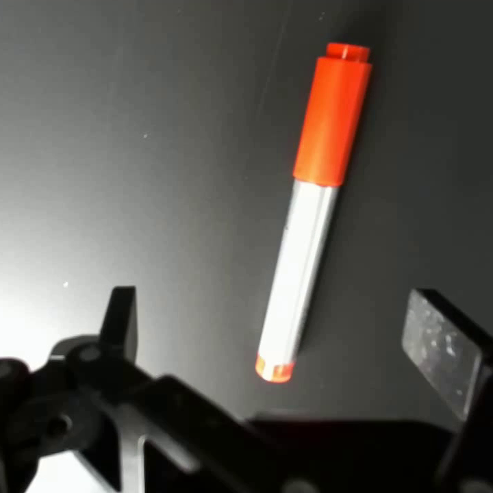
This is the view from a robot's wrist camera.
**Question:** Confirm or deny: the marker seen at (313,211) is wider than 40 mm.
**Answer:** no

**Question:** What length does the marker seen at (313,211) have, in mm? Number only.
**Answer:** 139

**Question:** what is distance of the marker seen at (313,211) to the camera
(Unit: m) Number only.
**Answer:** 0.193

